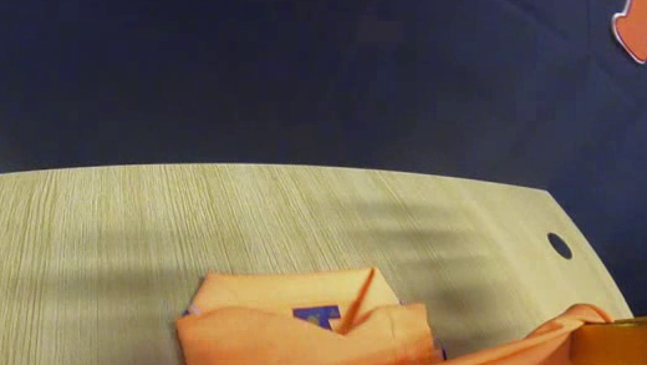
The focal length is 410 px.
Pixel [311, 203] is at a depth of 43.6 cm.
A straight line from pixel [123, 155] to pixel [297, 158] would be 19.9 cm long.
The range from the camera to pixel [112, 155] is 38.7 cm.
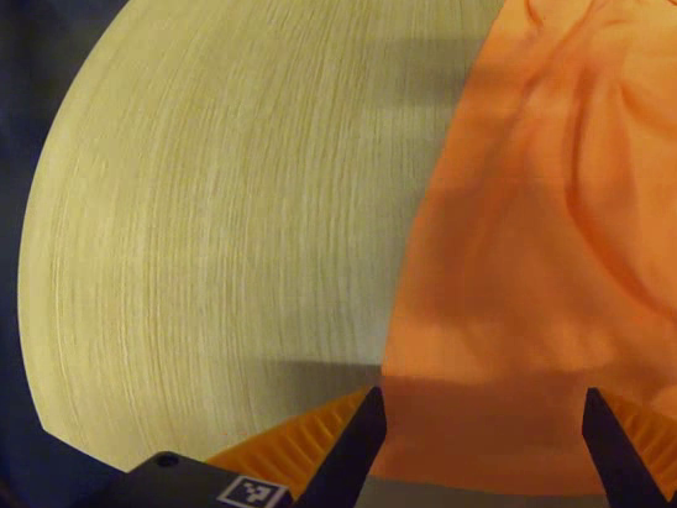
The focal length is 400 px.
Pixel [355, 92] is at a depth of 20.8 cm.
A straight line from pixel [526, 449] to pixel [177, 359] would be 19.1 cm long.
The range from the camera to pixel [635, 179] is 14.7 cm.
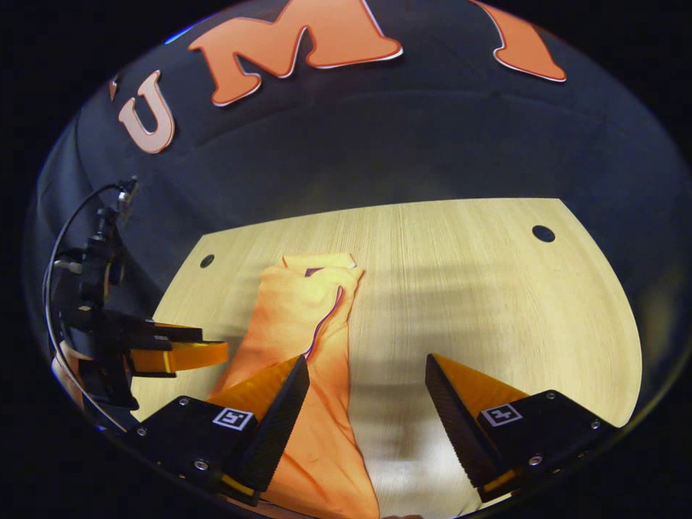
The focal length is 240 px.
Pixel [398, 251] is at a depth of 42.7 cm.
A straight line from pixel [219, 191] to pixel [338, 440] would be 65.2 cm long.
The range from the camera to pixel [219, 191] is 53.0 cm.
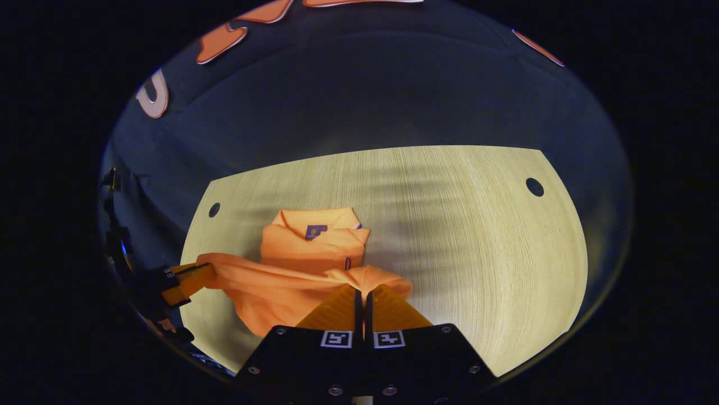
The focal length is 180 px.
Pixel [405, 330] is at a depth of 6.7 cm.
A straight line from pixel [232, 195] to pixel [220, 148] would be 17.6 cm long.
The range from the camera to pixel [466, 208] is 29.9 cm.
